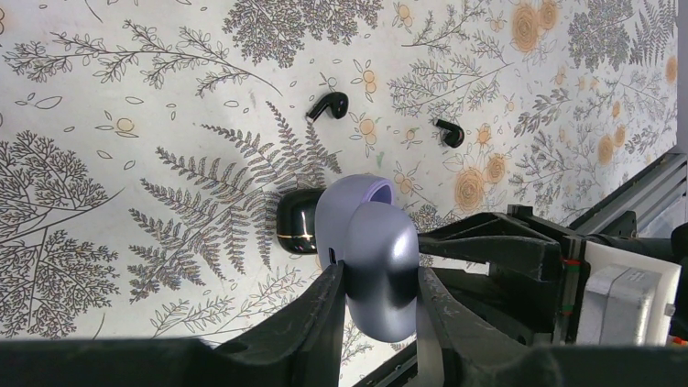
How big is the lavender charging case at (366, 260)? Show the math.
True size ≈ 6.1 cm
Opposite edges: (366, 175), (366, 335)
Apparent size = 335 - 175 = 160 px
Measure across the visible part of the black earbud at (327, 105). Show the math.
True size ≈ 2.4 cm
Opposite edges: (313, 107), (348, 104)
Apparent size = √((348 - 313)² + (107 - 104)²) = 35 px
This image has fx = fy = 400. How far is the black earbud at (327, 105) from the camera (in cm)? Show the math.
Depth = focal length × true size / apparent size = 400 × 2.4 / 35 = 27.4 cm
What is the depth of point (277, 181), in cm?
26.6
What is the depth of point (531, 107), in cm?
41.2
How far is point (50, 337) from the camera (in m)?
0.207
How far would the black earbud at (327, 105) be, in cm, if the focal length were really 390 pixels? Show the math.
Depth = focal length × true size / apparent size = 390 × 2.4 / 35 = 26.7 cm
